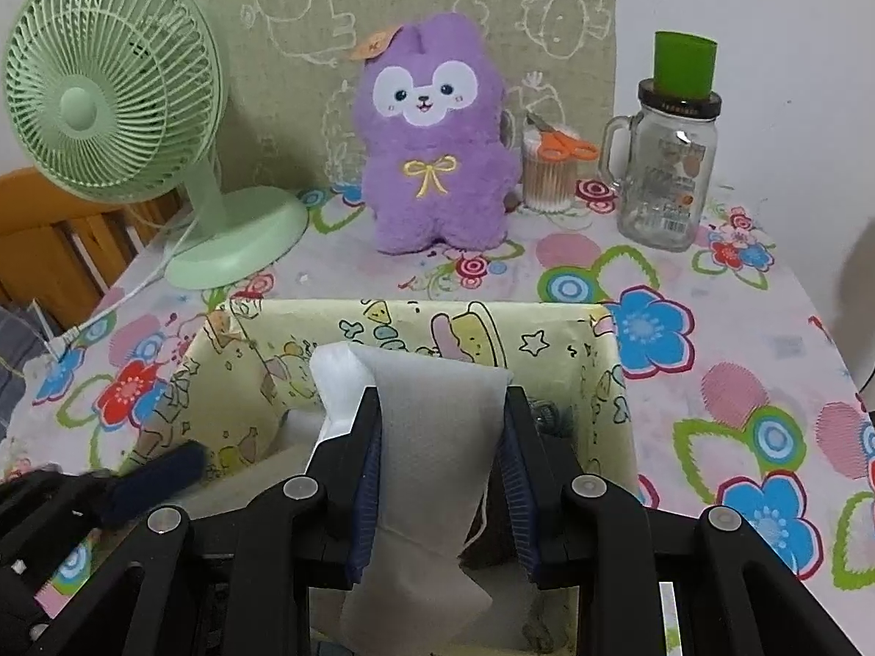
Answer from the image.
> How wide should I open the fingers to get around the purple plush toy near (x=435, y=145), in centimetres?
12cm, roughly.
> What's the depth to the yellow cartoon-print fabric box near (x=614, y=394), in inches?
Estimated at 6in.
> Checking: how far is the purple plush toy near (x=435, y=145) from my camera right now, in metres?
Maybe 0.36m.
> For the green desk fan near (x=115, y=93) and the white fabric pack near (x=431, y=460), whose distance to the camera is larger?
The green desk fan, by depth.
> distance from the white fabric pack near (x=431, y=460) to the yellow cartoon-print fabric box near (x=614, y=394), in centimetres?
It's about 8cm.
